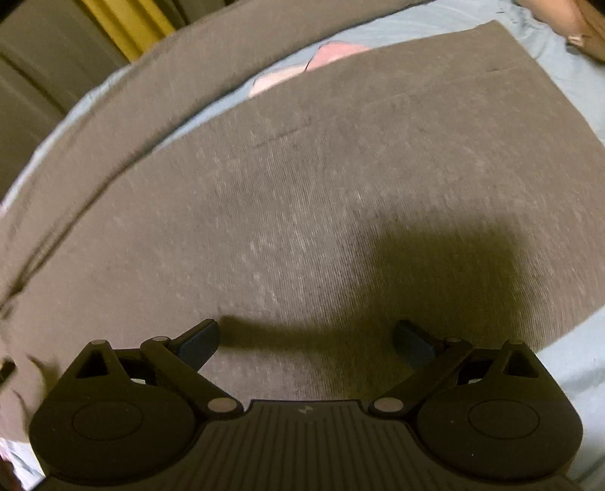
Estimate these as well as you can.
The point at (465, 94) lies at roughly 0.149 m from the camera.
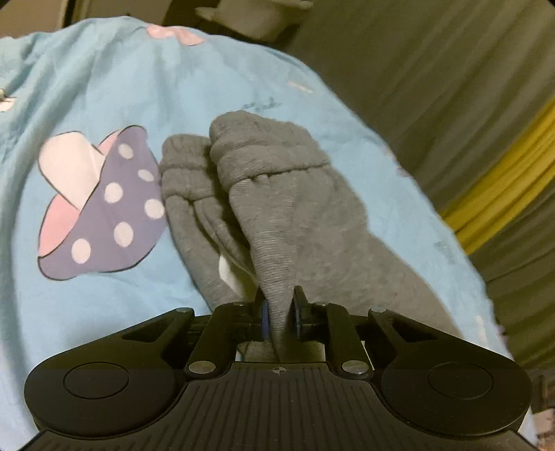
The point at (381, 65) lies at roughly 0.920 m from the camera.
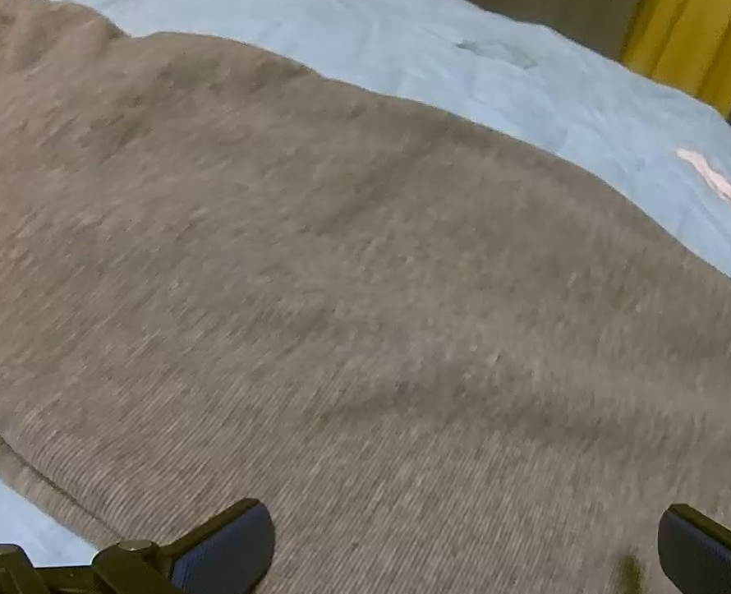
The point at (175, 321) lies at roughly 0.178 m from the camera.
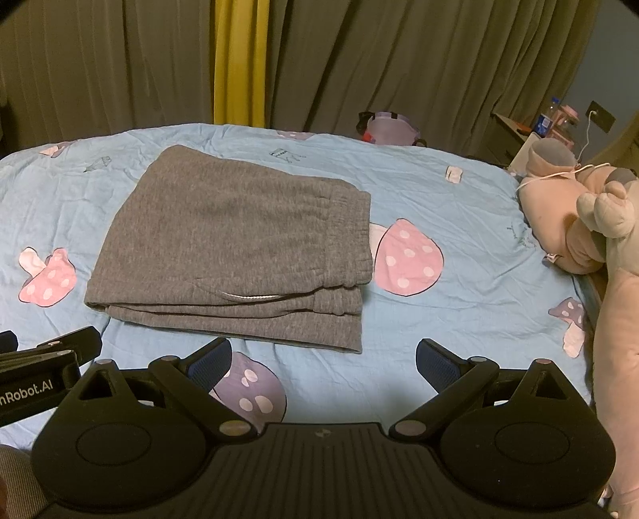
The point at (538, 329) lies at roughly 0.359 m from the camera.
